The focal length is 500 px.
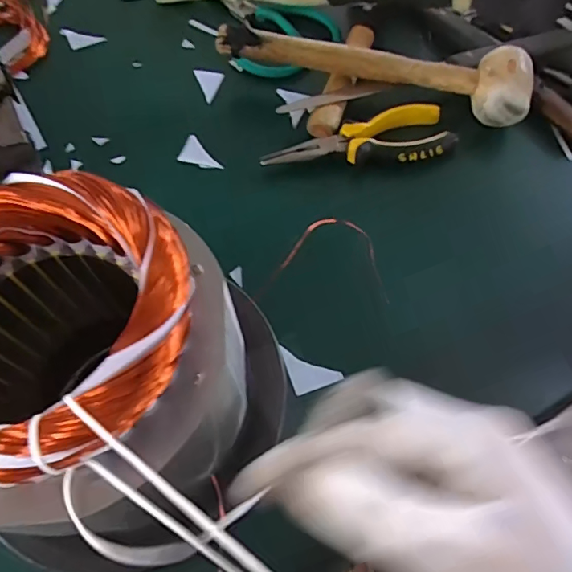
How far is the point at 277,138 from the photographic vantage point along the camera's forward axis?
0.429 m

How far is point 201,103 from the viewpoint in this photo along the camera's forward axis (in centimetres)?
46.1

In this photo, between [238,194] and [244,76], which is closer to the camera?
[238,194]

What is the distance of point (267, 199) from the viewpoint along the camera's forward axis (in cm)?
41.6

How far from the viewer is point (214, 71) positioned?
1.582 ft

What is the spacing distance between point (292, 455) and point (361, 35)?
16.53 inches

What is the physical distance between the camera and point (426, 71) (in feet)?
1.368

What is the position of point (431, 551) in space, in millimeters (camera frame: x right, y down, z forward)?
(47, 86, 161)

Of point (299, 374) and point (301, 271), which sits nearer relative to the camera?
point (299, 374)

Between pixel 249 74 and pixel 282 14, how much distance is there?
0.088 m

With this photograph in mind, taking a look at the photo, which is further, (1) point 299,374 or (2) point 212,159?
(2) point 212,159

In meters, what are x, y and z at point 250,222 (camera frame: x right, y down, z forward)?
(-0.030, -0.053, 0.416)

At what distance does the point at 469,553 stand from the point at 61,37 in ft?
1.906

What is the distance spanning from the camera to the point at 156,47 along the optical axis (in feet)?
1.665

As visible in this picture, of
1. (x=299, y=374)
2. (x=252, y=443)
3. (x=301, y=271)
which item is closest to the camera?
(x=252, y=443)

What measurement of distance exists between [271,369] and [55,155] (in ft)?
0.931

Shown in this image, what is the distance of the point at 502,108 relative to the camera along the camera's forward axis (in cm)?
39.9

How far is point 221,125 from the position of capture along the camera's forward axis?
0.441 m

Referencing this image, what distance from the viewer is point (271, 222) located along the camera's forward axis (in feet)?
1.364

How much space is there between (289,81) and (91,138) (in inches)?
7.49

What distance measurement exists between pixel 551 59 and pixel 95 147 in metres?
0.423

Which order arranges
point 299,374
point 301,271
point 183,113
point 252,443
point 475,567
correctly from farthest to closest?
point 183,113, point 301,271, point 299,374, point 252,443, point 475,567

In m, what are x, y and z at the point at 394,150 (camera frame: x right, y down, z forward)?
(0.087, -0.108, 0.395)
